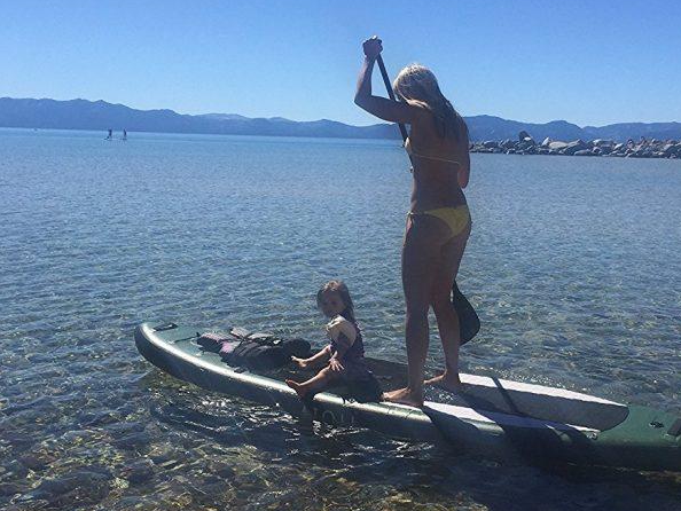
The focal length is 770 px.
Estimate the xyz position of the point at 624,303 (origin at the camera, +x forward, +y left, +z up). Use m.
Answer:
(13.80, -5.12, -0.86)

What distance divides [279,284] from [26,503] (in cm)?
905

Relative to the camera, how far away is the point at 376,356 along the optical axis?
10326mm

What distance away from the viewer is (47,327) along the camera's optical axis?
37.1ft

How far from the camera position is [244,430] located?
7773mm

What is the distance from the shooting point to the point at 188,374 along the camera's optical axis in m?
8.94

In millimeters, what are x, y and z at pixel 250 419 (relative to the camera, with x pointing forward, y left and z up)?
(8026, 938, -1716)

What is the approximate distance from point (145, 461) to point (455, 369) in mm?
3237

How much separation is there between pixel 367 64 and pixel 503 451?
12.2 feet

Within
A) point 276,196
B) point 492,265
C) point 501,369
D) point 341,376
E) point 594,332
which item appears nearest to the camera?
point 341,376

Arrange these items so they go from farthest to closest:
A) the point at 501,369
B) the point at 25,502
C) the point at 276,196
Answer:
the point at 276,196
the point at 501,369
the point at 25,502

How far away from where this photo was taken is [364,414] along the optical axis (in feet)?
24.8

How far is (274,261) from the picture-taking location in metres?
17.5

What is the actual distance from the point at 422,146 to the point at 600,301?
821cm

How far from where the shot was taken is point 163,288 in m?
14.4

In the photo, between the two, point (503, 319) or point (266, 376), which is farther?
point (503, 319)

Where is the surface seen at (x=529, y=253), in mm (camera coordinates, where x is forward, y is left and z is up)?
(19505, -4810, 44)

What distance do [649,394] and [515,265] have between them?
8.90m

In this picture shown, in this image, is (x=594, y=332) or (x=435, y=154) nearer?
(x=435, y=154)

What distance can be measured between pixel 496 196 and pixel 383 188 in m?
9.10

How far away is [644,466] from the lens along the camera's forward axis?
6.55 m

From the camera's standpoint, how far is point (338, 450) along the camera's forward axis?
734cm

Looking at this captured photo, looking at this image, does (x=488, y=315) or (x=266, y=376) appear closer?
(x=266, y=376)
